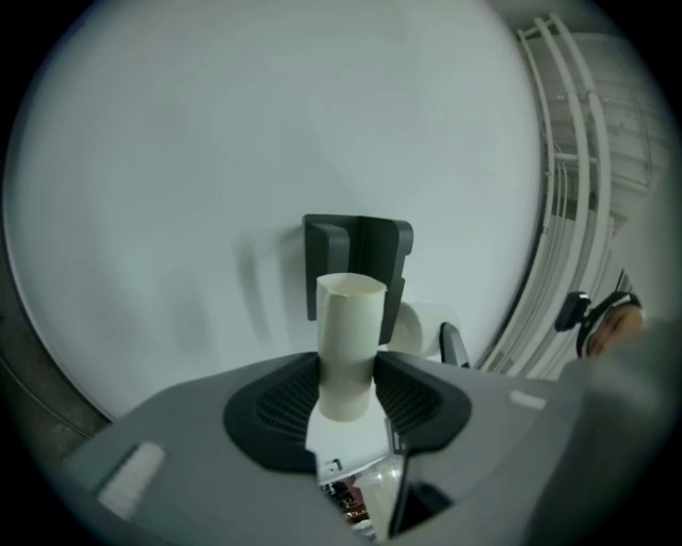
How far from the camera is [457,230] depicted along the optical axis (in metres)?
0.29

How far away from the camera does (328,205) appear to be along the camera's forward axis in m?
0.20

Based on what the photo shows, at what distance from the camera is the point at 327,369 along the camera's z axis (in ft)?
0.29

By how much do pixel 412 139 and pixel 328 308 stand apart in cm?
27.8

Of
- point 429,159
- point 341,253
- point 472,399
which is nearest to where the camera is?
point 472,399

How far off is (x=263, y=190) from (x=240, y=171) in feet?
0.12

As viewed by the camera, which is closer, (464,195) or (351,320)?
(351,320)

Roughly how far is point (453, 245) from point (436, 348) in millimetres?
212

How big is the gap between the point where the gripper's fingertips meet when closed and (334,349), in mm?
31

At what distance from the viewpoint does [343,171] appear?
189 mm

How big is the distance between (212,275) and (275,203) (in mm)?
125

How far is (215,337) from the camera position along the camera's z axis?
7.90 inches

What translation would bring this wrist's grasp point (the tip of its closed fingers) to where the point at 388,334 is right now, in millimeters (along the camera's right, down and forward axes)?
(49, 24, 81)

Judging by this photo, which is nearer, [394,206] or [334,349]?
[334,349]

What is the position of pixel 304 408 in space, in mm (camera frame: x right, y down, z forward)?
(-22, 78, 75)

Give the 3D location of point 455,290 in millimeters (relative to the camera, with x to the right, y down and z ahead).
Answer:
(279, 44, 350)

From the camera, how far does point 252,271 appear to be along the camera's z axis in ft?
0.63

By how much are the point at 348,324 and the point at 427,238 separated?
10.01 inches

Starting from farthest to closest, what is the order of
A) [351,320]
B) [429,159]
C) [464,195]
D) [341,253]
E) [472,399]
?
1. [464,195]
2. [429,159]
3. [341,253]
4. [351,320]
5. [472,399]

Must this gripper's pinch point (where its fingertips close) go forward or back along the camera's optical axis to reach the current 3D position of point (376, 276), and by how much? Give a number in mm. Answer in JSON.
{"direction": "forward", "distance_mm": 81}

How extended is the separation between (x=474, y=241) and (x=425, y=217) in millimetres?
190

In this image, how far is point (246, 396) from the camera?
4.4cm

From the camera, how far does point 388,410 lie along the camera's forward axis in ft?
0.25

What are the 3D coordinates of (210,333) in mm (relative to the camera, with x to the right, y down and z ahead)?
(-201, 92, 196)

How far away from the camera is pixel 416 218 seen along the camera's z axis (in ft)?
0.80

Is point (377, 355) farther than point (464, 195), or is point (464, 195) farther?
point (464, 195)

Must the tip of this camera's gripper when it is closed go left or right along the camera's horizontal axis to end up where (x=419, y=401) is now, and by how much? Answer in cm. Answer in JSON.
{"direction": "right", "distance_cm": 2.6}
